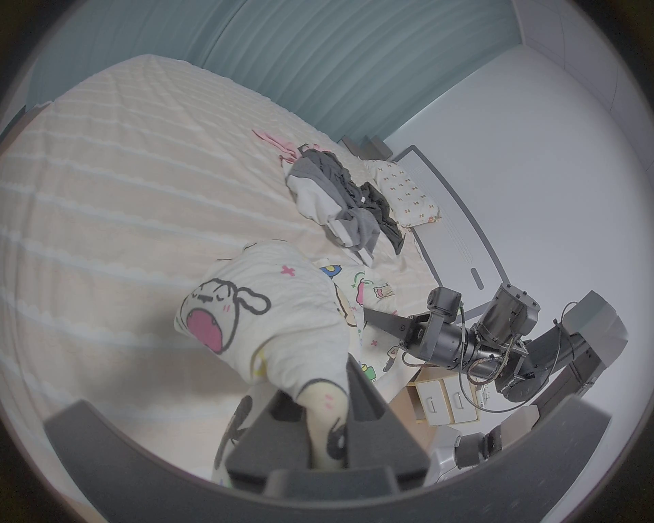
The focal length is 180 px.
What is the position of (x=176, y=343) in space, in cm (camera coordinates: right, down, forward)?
(-16.5, 9.1, 14.7)

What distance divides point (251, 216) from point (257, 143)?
31.9 centimetres

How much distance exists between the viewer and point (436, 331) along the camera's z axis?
16.2 cm

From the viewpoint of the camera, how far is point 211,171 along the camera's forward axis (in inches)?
11.62

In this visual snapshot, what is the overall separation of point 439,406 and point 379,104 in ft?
7.906

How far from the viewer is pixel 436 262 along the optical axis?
1171 millimetres

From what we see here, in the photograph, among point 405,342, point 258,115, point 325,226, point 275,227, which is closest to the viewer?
point 405,342

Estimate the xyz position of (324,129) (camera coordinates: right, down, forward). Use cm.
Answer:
(-1.6, -120.3, 138.0)

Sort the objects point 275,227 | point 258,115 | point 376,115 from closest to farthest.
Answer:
point 275,227, point 258,115, point 376,115

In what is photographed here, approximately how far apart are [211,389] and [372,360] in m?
0.192

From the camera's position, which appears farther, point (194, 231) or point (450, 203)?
point (450, 203)

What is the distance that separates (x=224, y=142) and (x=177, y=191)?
228 mm

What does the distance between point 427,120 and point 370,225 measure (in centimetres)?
172.4

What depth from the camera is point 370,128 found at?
1.491 m

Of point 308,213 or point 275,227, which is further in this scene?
point 308,213

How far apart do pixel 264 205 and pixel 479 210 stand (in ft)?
4.555

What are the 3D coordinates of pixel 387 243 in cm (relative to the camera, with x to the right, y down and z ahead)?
(26.1, -7.6, 72.6)

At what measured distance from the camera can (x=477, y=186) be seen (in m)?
0.987

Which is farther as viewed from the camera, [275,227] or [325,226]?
[325,226]

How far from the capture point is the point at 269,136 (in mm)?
513

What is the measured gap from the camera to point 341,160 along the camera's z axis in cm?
94.7

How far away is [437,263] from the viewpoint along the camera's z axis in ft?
3.823

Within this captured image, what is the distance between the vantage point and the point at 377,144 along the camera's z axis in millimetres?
1552
